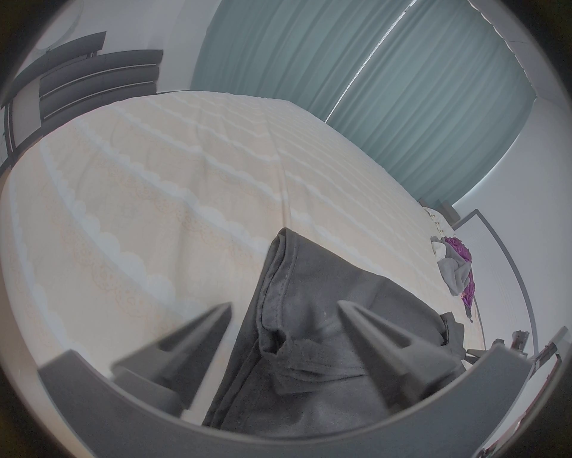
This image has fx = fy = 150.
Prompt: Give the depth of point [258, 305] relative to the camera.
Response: Around 10.9 centimetres.

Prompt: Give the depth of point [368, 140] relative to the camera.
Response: Around 120.3 centimetres.

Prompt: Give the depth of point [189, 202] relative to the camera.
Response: Around 13.1 centimetres.

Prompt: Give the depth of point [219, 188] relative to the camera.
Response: Around 16.0 centimetres.

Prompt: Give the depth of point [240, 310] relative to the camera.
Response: Around 10.4 centimetres.

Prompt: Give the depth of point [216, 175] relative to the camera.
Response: Around 17.0 centimetres.

